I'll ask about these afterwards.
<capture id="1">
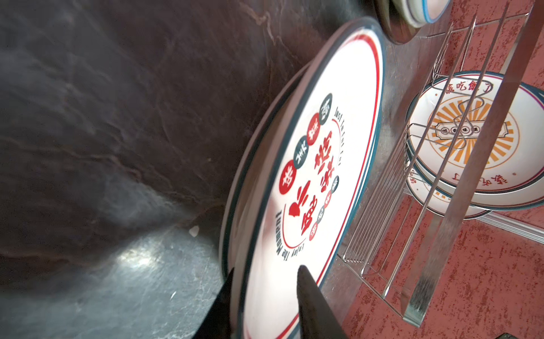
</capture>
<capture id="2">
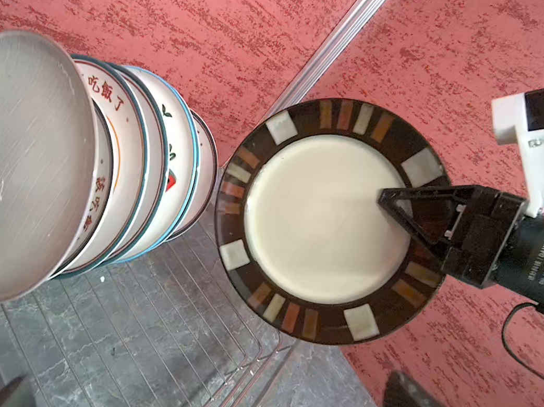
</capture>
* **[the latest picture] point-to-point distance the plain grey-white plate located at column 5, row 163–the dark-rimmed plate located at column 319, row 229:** 0.30 metres
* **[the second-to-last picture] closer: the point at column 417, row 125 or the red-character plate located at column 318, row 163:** the red-character plate located at column 318, row 163
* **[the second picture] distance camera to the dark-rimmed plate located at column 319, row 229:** 0.37 metres
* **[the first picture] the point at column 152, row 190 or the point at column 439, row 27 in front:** the point at column 152, row 190
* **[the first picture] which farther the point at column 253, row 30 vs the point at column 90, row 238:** the point at column 253, row 30
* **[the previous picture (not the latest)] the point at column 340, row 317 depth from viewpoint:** 0.56 metres
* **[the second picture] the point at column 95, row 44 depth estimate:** 0.49 metres
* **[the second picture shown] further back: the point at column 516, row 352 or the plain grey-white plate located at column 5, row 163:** the point at column 516, row 352
